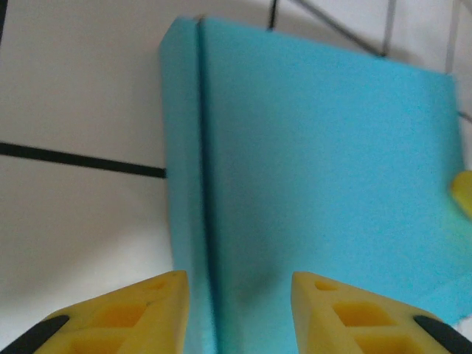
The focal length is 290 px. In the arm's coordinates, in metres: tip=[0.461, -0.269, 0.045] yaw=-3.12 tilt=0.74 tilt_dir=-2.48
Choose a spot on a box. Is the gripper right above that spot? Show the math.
Box: pixel (317, 169)
Where the gripper would land: (238, 284)
Gap right in the picture: about 0.041 m
Gap up in the picture: about 0.036 m
Picture right, in the arm's axes = (cos(yaw), sin(yaw)) = (cos(-3.12), sin(-3.12)) = (-1.000, -0.022)
Picture up, in the arm's axes = (-sin(yaw), cos(yaw)) = (0.022, -1.000)
Move = gap right * picture right + gap up * picture up = 0.041 * (-1.000, -0.022) + 0.036 * (0.022, -1.000) = (-0.040, -0.037) m
New position = tip + move = (0.461, -0.269) + (-0.040, -0.037) = (0.421, -0.306) m
Distance to move = sqrt((-0.040)^2 + (-0.037)^2) = 0.054 m
Lined up (within 0.02 m)? 0.054 >= 0.02, so no
